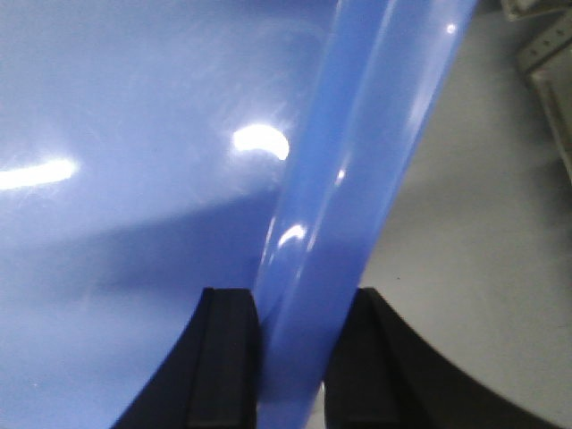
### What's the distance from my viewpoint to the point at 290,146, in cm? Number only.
15.4

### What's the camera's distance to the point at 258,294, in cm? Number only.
14.8

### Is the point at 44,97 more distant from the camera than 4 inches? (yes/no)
yes

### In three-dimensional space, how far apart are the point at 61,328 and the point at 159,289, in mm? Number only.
39

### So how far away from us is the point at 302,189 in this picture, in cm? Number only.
14.2

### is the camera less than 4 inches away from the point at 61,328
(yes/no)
no

